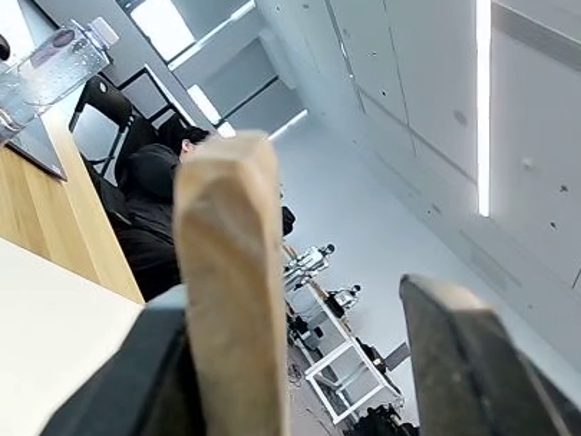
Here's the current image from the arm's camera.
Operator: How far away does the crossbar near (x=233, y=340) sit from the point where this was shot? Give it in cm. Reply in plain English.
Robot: Looks like 6.6 centimeters.
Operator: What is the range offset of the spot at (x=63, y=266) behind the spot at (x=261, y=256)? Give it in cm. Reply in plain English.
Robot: by 47.5 centimeters
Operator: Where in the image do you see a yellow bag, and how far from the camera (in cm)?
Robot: I don't see the yellow bag anywhere in the frame.
